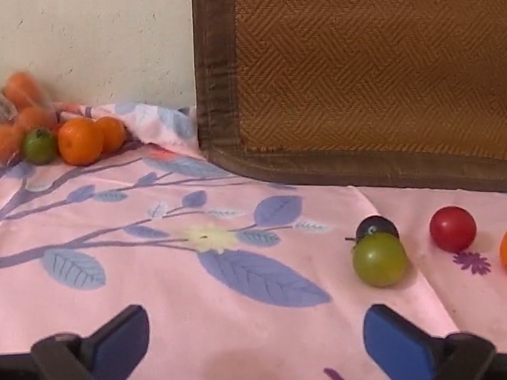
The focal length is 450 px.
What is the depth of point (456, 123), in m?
0.413
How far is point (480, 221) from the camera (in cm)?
30.1
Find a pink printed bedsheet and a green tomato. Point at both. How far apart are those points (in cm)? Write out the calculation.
Pink printed bedsheet: at (239, 271), depth ≈ 22.6 cm
Green tomato: at (380, 260), depth ≈ 21.8 cm
Difference across the image ≈ 7.0 cm
Depth difference = 22.6 − 21.8 = 0.8 cm
Total distance = √(difference across the image² + depth difference²) = √(7.0² + 0.8²) = 7.0 cm
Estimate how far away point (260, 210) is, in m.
0.285
